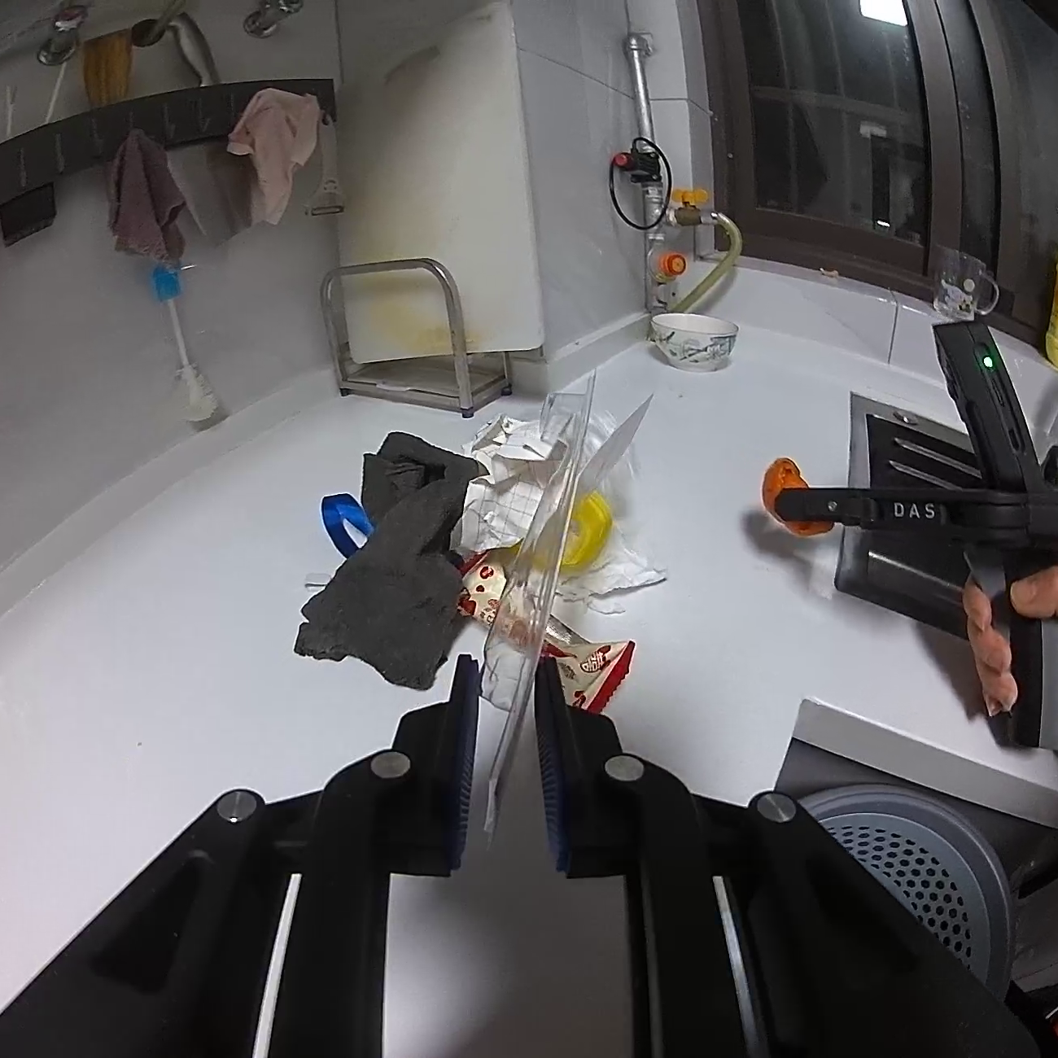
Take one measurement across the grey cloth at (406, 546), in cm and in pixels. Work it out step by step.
Physical size ~ 11.7 cm
Endpoints: (364, 660), (443, 450)
Apparent size = sqrt((443 - 364)**2 + (660 - 450)**2) = 224 px
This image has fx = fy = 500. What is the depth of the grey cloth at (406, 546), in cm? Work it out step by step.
Distance = focal length * physical size / apparent size = 500 * 11.7 / 224 = 26.1 cm
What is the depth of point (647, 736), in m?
0.213
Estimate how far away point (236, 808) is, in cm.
6.1
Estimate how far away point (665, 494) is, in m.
0.370
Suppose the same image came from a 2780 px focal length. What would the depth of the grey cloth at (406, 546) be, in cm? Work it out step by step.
Distance = focal length * physical size / apparent size = 2780 * 11.7 / 224 = 145.2 cm
